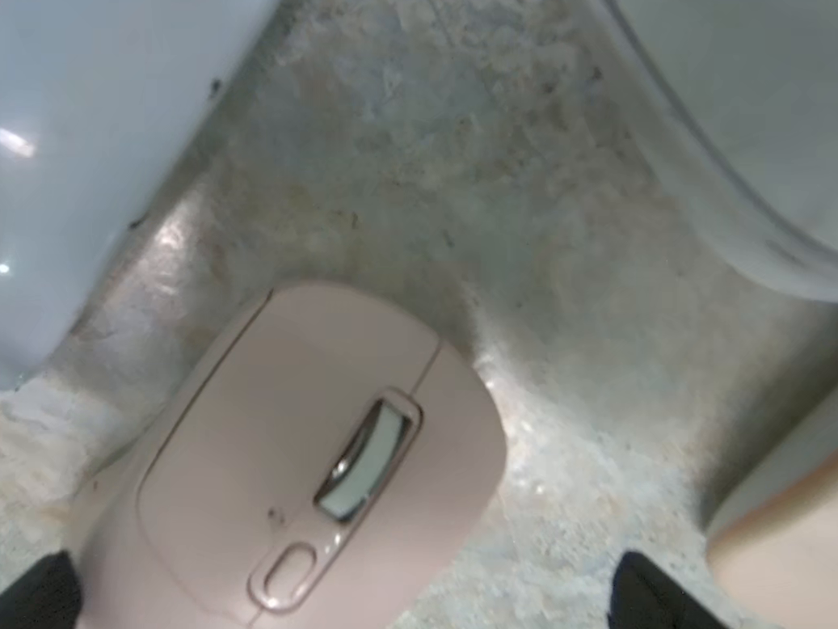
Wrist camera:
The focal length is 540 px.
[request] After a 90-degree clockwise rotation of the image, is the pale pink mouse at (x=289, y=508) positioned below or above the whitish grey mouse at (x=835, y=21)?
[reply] above
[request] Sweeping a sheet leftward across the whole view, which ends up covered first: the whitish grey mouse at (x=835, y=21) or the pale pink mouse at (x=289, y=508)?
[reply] the whitish grey mouse
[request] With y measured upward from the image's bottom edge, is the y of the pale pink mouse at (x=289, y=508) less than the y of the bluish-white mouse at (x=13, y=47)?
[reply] yes
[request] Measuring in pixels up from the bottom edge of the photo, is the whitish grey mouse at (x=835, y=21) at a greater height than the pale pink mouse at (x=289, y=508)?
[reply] yes
